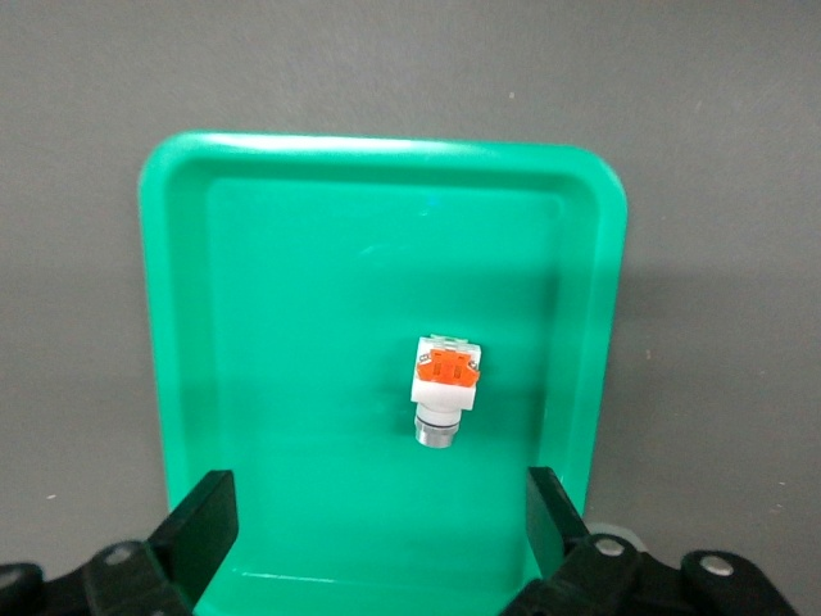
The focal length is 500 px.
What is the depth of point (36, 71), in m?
0.28
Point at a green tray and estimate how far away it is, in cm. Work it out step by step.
Location: (296, 322)
Opposite edges: (155, 373), (604, 373)
Size in pixels = 604 - 155 = 449 px
Actual size ~ 26.4 cm
Depth = focal length * actual size / size in pixels = 500 * 26.4 / 449 = 29.4 cm
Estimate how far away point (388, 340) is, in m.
0.31
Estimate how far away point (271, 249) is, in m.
0.30
